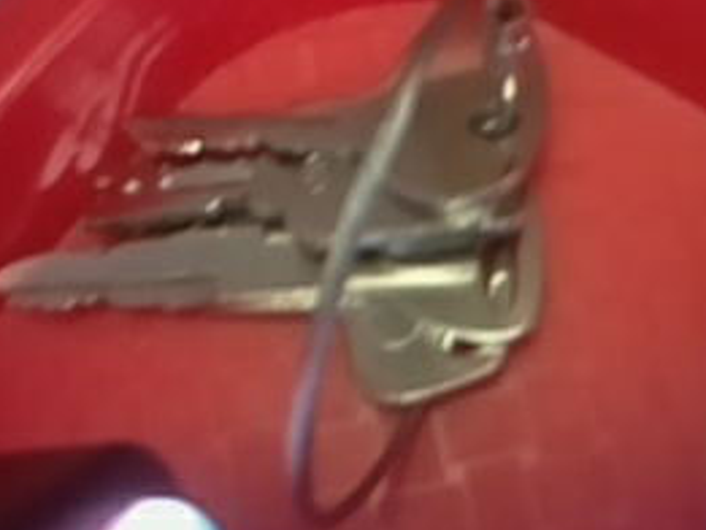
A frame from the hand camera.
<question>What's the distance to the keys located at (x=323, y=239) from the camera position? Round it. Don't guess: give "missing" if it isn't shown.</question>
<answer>0.10 m.</answer>
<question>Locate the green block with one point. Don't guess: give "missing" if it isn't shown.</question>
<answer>missing</answer>
